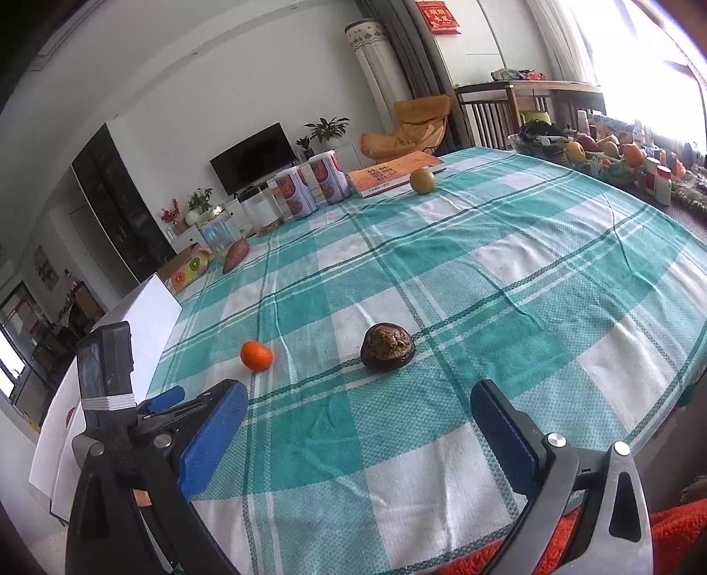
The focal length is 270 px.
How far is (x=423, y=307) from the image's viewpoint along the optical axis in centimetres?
25.6

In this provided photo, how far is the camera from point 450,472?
137mm

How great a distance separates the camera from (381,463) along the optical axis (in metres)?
0.159

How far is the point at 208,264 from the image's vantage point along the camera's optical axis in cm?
64.9

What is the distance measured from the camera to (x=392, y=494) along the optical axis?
0.458 ft

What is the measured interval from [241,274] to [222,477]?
394 mm

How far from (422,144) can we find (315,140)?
143.4cm

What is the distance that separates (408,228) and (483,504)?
354 mm

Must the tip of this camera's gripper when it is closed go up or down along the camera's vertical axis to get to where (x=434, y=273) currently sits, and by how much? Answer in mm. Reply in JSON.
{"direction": "up", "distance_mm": 71}

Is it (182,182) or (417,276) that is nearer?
(417,276)

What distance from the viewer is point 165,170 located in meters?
2.280

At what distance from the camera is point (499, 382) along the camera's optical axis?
6.64 inches

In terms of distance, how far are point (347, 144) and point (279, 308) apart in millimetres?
2815

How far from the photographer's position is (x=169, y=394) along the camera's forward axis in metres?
0.242

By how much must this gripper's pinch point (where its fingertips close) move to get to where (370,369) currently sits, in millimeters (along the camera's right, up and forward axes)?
(10, -18, 93)

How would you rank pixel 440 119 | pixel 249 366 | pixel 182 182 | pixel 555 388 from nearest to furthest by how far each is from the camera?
1. pixel 555 388
2. pixel 249 366
3. pixel 440 119
4. pixel 182 182

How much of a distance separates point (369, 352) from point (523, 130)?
910 millimetres

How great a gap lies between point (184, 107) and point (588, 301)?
3548 mm

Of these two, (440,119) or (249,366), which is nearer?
(249,366)

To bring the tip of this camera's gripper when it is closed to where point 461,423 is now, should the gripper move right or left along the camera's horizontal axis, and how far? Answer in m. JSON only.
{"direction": "right", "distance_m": 0.068}

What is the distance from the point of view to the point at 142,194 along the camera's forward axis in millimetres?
2260

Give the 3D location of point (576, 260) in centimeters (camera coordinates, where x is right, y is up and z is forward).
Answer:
(23.1, 4.6, 21.6)

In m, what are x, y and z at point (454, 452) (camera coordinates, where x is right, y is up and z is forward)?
(0.061, -0.093, 0.146)

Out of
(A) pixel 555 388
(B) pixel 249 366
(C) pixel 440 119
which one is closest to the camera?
(A) pixel 555 388

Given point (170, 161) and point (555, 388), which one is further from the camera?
point (170, 161)

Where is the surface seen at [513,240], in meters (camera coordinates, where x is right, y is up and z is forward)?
(0.184, 0.075, 0.279)

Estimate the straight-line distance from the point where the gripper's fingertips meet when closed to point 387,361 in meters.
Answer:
0.078
